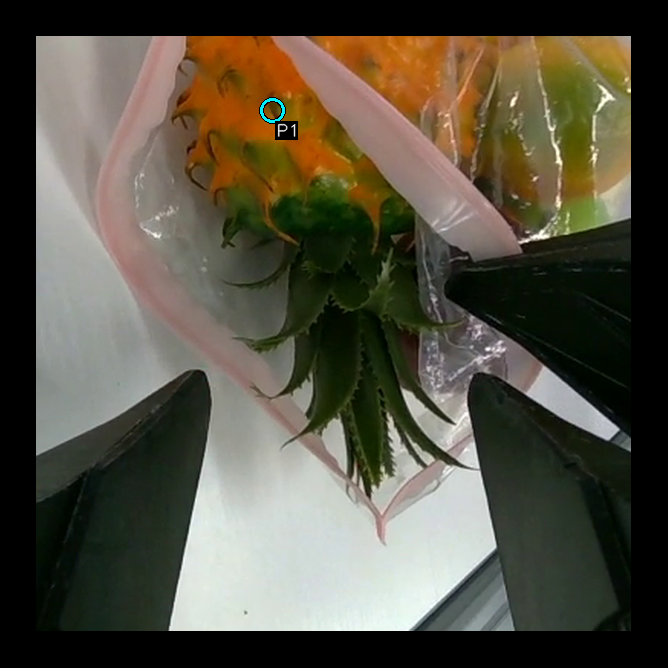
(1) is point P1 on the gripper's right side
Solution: Nope.
